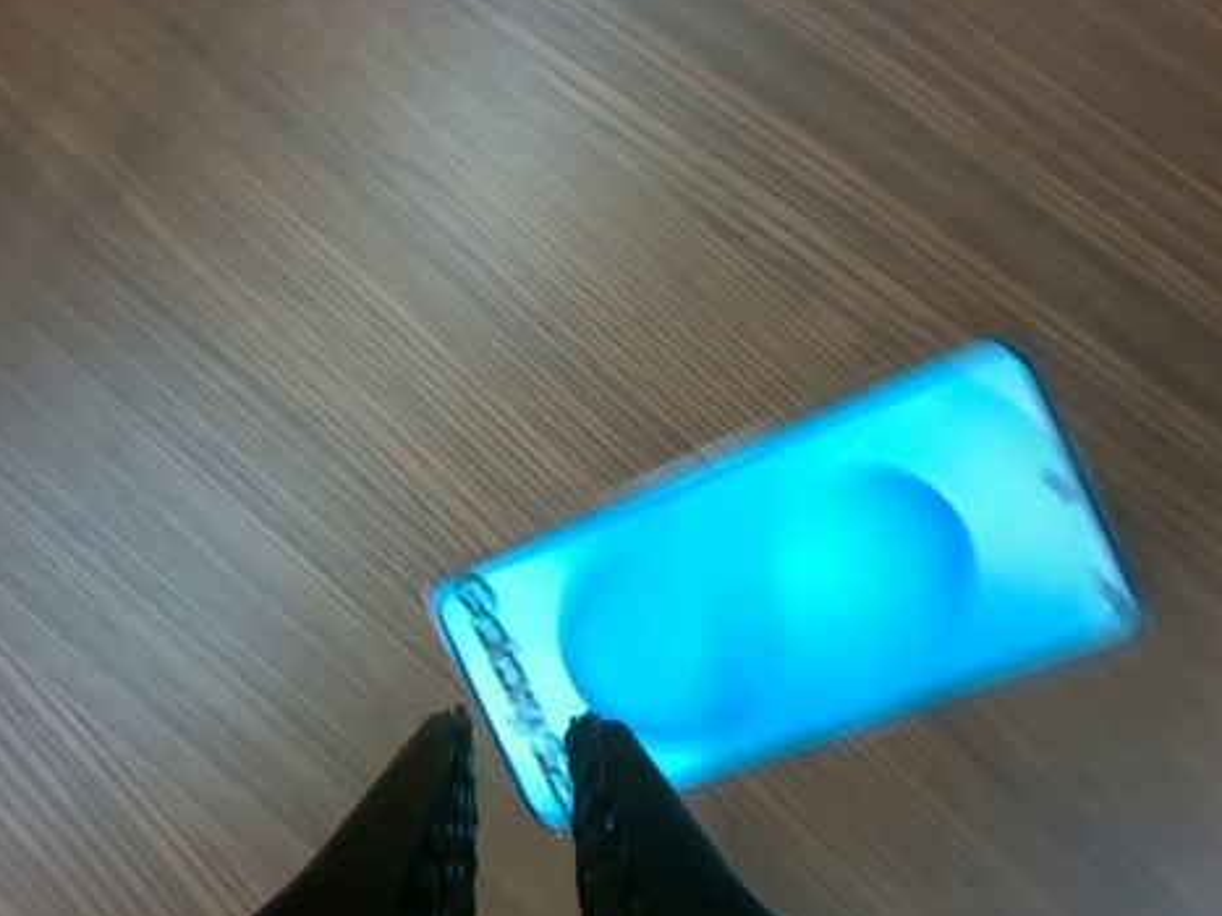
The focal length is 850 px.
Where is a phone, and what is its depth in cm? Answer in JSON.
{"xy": [862, 566], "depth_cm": 19.1}
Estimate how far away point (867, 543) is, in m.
0.19
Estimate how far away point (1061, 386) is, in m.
0.18
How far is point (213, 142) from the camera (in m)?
0.22
